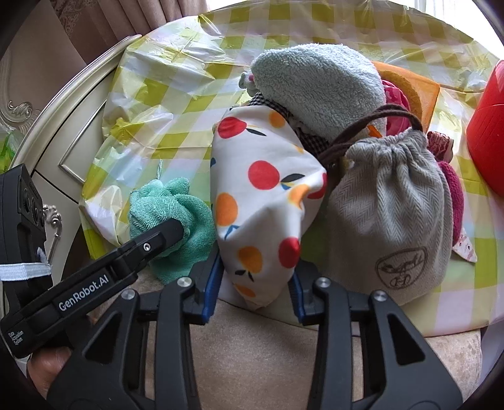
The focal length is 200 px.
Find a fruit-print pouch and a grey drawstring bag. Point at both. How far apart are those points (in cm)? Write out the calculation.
Fruit-print pouch: pixel (266, 185), depth ≈ 9.1 cm
Grey drawstring bag: pixel (391, 212), depth ≈ 7.3 cm
Gap across the image ≈ 5.8 cm
Depth gap = 9.1 − 7.3 = 1.8 cm
Total distance = √(gap across the image² + depth gap²) = √(5.8² + 1.8²) = 6.1 cm
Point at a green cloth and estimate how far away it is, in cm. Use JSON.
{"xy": [156, 202], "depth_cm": 14.9}
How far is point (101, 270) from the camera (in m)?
0.07
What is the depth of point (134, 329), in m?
0.05
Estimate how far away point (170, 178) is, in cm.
24.4
